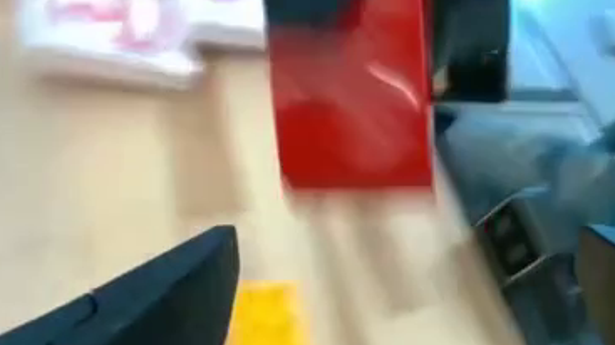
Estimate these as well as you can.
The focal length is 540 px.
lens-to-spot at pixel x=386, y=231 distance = 33.2 cm
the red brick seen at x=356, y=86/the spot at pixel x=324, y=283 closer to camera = the red brick seen at x=356, y=86
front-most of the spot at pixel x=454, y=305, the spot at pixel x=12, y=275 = the spot at pixel x=12, y=275
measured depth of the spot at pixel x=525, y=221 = 30.3 cm
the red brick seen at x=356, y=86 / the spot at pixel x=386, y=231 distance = 23.6 cm
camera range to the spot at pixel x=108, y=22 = 31.9 cm
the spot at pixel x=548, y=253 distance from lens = 29.0 cm
